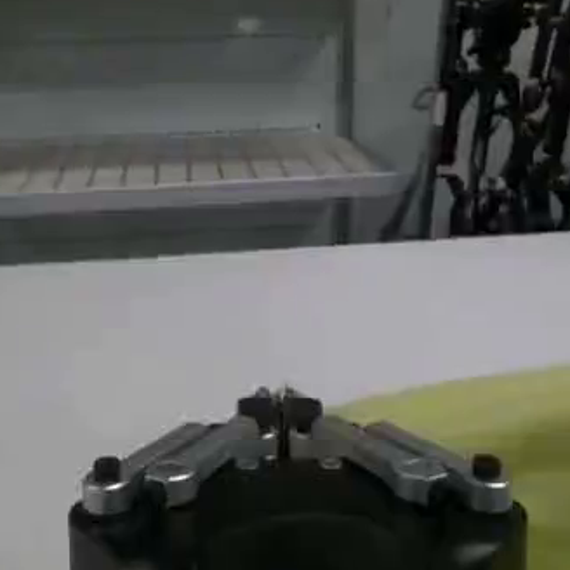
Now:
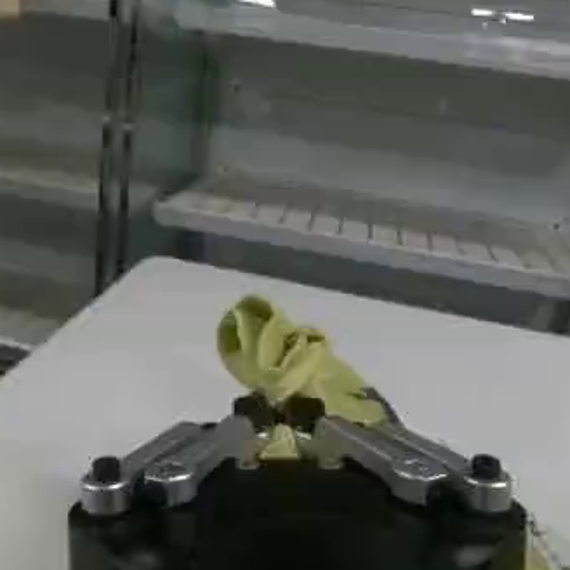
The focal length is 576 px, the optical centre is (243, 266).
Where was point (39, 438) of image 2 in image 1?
out of view
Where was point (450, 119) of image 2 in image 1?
[190, 36]
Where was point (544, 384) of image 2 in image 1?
[247, 312]
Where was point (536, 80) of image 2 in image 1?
out of view
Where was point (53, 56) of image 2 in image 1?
out of view
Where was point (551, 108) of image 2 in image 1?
[284, 7]
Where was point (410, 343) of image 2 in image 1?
[102, 305]
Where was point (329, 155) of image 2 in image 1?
[74, 101]
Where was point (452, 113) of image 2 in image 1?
[190, 30]
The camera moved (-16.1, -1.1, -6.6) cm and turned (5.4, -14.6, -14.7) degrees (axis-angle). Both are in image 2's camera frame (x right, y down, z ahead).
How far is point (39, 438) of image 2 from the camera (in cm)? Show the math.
In image 1: out of view, so can't triangulate
Depth ≈ 33.7 cm
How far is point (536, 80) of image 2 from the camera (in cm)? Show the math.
In image 1: out of view, so can't triangulate
Depth ≈ 124.7 cm
